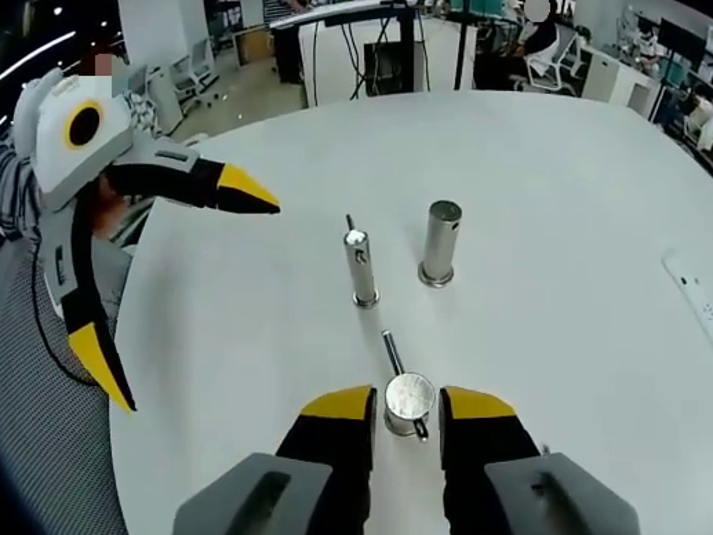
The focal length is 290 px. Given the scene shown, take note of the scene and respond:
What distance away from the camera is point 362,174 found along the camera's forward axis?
30.0 cm

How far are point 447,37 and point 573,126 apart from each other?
157.8 centimetres

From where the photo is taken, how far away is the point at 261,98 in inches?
99.36

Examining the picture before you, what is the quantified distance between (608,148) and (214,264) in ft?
1.94

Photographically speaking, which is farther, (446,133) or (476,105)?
(476,105)

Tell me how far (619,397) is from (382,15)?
2.312ft

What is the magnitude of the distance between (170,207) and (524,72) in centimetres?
239.1

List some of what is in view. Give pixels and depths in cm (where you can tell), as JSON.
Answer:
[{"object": "cotter pin", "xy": [390, 350], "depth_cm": 18.0}, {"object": "white power strip", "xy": [712, 323]}]

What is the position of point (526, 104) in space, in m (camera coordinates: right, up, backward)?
(0.307, 0.307, -0.414)

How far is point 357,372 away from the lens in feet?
0.58

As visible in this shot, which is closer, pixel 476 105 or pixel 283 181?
pixel 283 181

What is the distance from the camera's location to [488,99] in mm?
420

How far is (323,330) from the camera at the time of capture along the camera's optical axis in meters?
0.20

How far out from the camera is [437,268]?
197 mm

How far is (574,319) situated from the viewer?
6.85 inches

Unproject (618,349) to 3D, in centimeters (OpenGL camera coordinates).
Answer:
(19.8, -6.7, -15.0)

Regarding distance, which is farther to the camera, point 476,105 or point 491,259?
point 476,105

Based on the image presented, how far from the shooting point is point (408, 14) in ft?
1.53
